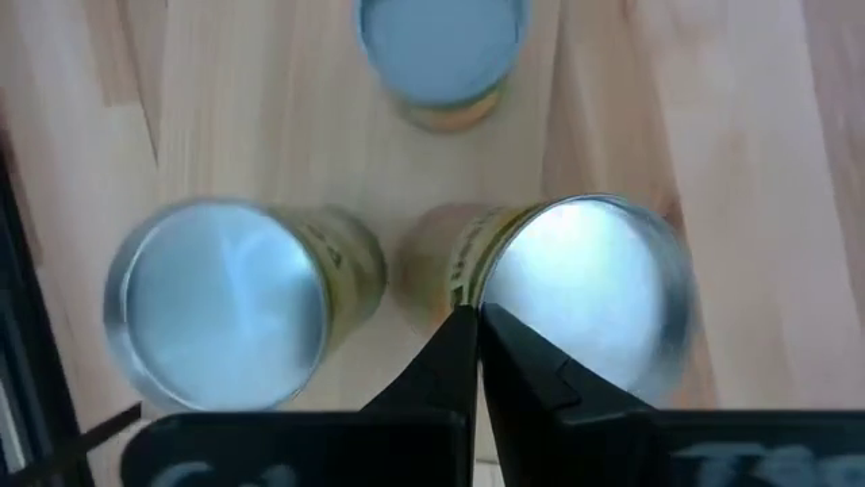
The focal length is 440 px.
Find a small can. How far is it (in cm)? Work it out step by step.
Pixel: (439, 45)
Edges: (373, 65), (512, 65)
Apparent size = 512 - 373 = 139 px
True size ≈ 5.1 cm
Distance from the camera = focal length × true size / apparent size = 440 × 5.1 / 139 = 16.1 cm
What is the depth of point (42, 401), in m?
0.263
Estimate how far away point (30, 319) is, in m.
0.267
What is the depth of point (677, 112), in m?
0.254
